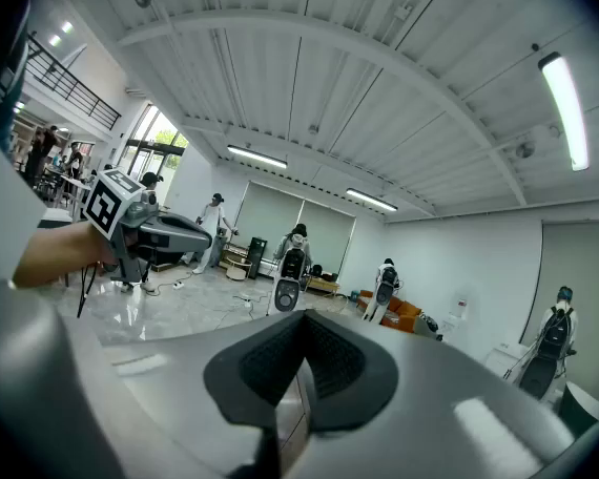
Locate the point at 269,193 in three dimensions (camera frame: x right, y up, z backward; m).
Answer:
(-0.924, 1.398, -4.715)

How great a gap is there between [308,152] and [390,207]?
6.613ft

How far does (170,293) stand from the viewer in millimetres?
2022

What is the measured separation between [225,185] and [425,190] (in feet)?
16.922

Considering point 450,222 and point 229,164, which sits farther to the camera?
point 229,164

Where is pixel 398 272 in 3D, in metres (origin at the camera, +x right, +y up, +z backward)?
(2.686, -0.923, -3.860)

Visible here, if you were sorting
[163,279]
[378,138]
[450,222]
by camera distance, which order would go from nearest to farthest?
[378,138], [163,279], [450,222]

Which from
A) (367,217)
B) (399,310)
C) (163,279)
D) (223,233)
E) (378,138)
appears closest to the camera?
(378,138)

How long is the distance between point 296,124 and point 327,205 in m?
3.003

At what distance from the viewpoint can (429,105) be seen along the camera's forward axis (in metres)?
0.961

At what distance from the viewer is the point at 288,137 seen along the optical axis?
7.882ft

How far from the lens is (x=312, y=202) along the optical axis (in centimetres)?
482.7

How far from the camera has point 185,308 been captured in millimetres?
1866

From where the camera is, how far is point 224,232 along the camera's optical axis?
4.366 m

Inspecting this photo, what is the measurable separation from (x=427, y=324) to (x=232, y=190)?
215.93 inches

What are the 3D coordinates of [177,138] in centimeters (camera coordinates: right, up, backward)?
(-460.2, 371.5, -443.1)

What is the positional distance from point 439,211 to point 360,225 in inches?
95.49

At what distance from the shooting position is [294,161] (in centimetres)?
329.2

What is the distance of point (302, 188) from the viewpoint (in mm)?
4675

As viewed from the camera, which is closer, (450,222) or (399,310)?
(450,222)

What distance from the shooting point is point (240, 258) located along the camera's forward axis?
149.33 inches

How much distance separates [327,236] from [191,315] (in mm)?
4067

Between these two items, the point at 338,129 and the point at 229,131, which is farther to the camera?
the point at 229,131
